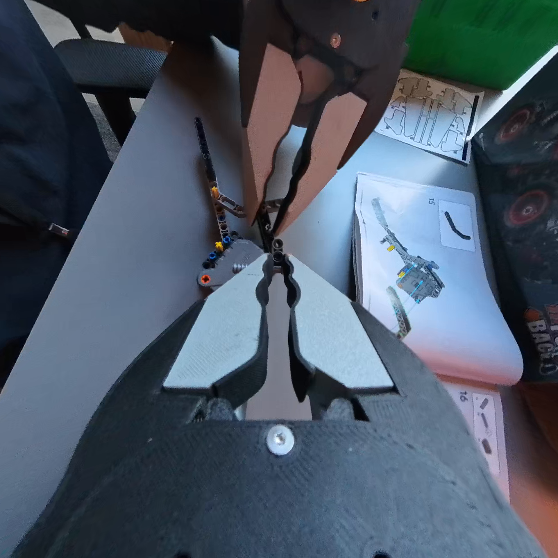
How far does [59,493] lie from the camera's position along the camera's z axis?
4.5 cm

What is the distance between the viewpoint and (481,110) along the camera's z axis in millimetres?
284

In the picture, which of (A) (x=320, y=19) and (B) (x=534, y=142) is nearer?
(A) (x=320, y=19)

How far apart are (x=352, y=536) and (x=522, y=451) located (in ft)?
0.789

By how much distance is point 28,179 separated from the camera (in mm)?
206

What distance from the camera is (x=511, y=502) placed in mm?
168

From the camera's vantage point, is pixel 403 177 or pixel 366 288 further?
pixel 403 177

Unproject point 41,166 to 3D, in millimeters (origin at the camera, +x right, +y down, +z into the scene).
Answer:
(-216, -103, 213)

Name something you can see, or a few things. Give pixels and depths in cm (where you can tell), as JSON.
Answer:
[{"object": "dark set box", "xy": [528, 211], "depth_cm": 19.7}, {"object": "sticker sheet", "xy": [432, 120], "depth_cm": 27.3}, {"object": "green box", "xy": [483, 36], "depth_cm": 24.9}, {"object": "assembly", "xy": [229, 268], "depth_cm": 17.1}, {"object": "connector", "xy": [277, 249]}]

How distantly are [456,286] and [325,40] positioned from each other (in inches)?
7.80

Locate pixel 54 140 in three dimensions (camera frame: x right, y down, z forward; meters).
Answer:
(-0.214, -0.132, 0.222)

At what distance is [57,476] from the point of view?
0.507ft

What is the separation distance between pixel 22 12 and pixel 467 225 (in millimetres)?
440

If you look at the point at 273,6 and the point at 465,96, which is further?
the point at 465,96

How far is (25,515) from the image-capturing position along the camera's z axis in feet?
0.485

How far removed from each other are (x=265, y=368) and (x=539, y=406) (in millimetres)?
243

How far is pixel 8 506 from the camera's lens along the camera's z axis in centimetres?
14.8

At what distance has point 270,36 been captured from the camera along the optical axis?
0.123 metres
